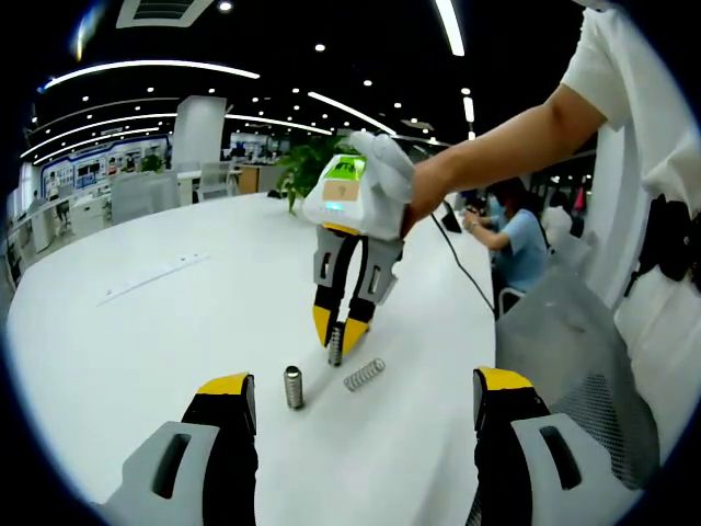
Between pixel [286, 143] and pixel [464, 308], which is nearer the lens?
pixel [464, 308]

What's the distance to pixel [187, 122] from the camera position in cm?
338.9

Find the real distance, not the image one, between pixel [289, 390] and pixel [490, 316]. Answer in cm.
38.7

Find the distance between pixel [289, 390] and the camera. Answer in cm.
18.0

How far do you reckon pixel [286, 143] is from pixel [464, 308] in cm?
668.0

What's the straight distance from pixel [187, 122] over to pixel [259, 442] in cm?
609.0

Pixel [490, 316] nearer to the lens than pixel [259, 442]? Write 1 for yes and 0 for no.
0

